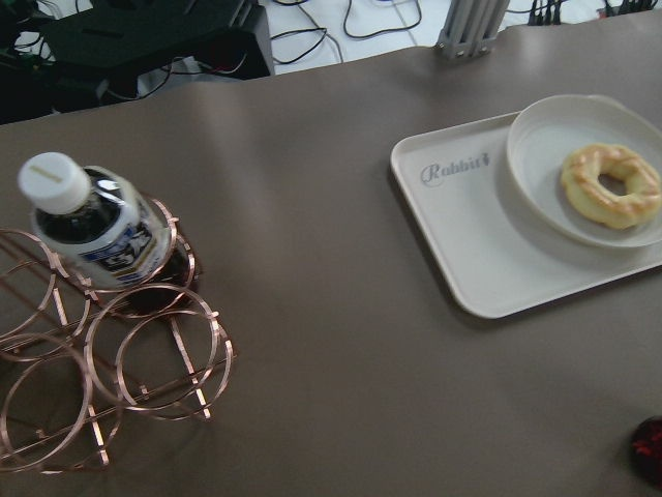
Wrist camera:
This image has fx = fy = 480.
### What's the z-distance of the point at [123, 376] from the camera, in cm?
Approx. 42.3 cm.

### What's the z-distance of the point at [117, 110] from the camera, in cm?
Approx. 57.0 cm.

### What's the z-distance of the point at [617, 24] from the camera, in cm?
Approx. 81.5 cm.

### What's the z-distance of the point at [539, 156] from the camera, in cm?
Approx. 60.5 cm.

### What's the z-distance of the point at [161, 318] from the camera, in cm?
Approx. 45.5 cm.

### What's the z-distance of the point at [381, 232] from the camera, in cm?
Approx. 53.2 cm.

